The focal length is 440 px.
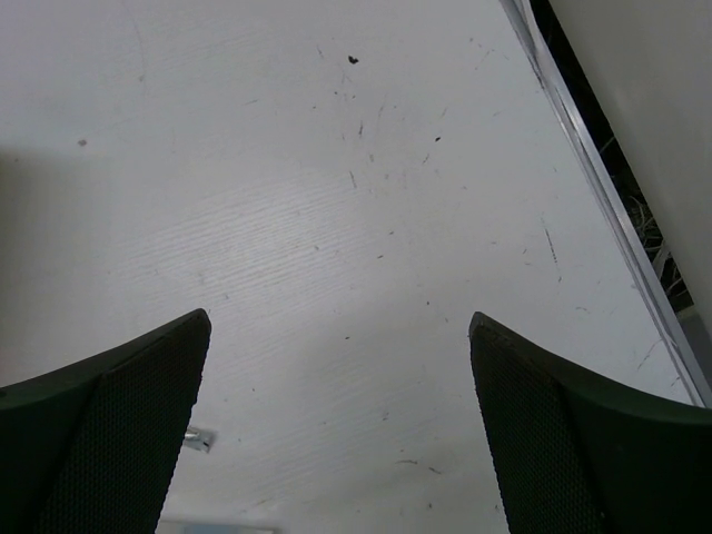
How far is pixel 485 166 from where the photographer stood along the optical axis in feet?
1.209

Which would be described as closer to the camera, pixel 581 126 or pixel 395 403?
pixel 395 403

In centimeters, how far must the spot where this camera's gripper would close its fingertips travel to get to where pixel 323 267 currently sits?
20.5

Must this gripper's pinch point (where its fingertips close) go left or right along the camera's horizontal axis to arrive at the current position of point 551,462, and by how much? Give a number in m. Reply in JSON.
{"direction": "right", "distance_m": 0.046}

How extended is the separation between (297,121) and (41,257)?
0.236 m

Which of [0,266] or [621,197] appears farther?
[621,197]

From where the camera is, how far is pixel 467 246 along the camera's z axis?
1.176 ft

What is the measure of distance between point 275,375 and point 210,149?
0.637 ft

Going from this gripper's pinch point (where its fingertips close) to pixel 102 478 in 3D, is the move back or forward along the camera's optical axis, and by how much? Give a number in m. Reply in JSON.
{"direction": "back", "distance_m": 0.062}

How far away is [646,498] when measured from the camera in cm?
6.2

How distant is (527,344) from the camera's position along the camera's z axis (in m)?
0.113

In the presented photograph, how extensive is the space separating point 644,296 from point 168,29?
46.8cm

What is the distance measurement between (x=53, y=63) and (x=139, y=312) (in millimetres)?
231

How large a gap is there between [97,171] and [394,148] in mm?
248

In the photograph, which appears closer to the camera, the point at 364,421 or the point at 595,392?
the point at 595,392

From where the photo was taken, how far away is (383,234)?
358 millimetres

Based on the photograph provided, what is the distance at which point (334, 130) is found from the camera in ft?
1.212

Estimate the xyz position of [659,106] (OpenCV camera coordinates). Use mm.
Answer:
(258, -143, 367)

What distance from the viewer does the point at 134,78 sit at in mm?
371

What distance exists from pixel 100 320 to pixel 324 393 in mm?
186

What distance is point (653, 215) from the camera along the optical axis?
1.351 ft

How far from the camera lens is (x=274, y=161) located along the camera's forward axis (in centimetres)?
36.4

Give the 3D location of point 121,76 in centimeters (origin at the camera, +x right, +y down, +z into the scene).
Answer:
(-20.2, -17.0, 37.1)

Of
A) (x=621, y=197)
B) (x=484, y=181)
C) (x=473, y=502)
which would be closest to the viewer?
(x=473, y=502)

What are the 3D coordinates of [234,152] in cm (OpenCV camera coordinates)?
(-10.2, -10.1, 36.4)

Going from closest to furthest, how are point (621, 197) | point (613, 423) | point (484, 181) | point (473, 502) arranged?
point (613, 423) < point (473, 502) < point (484, 181) < point (621, 197)

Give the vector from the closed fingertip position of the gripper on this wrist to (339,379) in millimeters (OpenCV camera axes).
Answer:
(-7, 66, 191)
